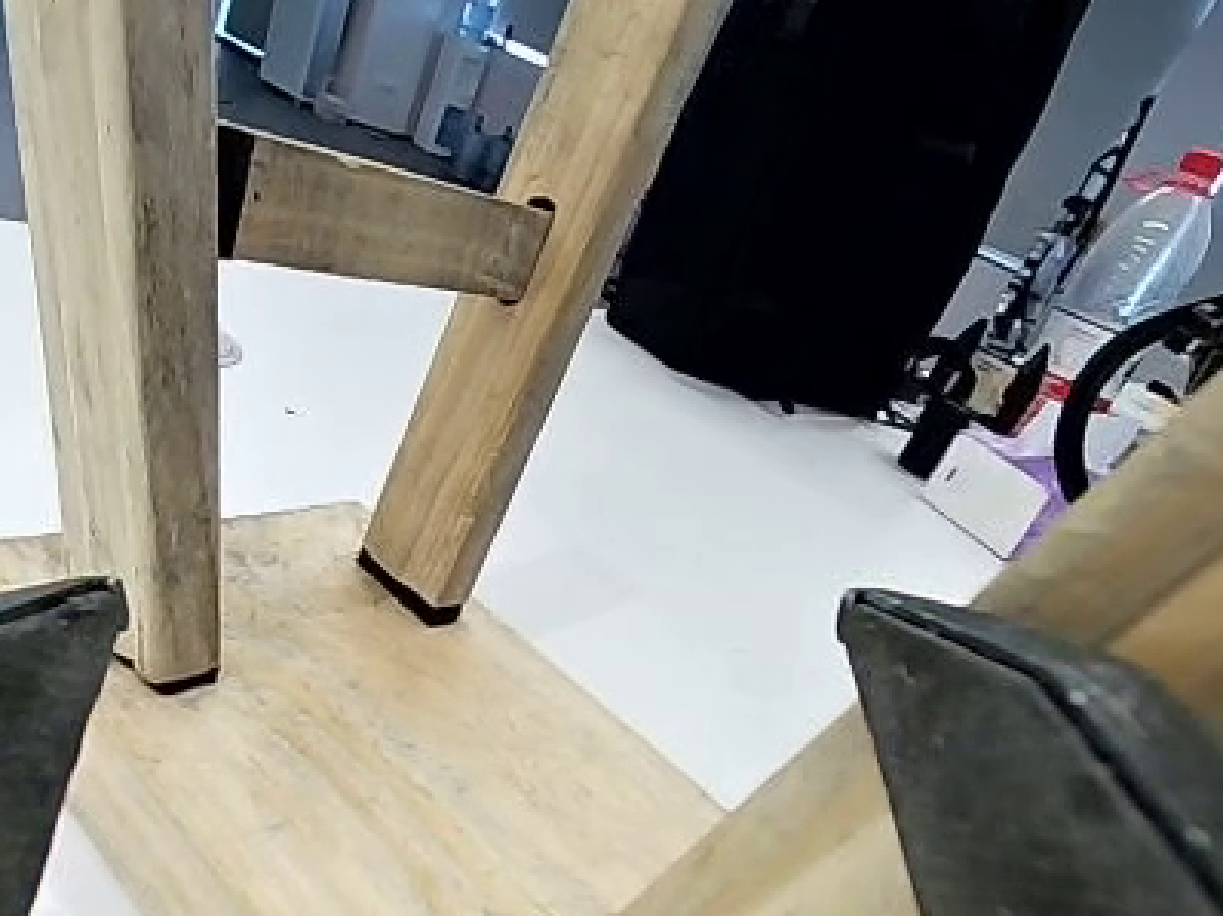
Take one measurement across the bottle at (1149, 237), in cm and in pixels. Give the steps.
Physical span ≈ 8.0 cm
Opposite edges: (1124, 212), (1191, 279)
Apparent span = sqrt((1191 - 1124)^2 + (279 - 212)^2) = 95 px
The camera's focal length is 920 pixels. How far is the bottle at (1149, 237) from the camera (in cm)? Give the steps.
Distance = focal length * physical span / apparent span = 920 * 8.0 / 95 = 77.5 cm
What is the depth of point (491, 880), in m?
0.213
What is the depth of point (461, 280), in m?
0.238
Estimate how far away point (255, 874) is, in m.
0.190
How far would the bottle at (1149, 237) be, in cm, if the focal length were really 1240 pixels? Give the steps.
Distance = focal length * physical span / apparent span = 1240 * 8.0 / 95 = 104.4 cm
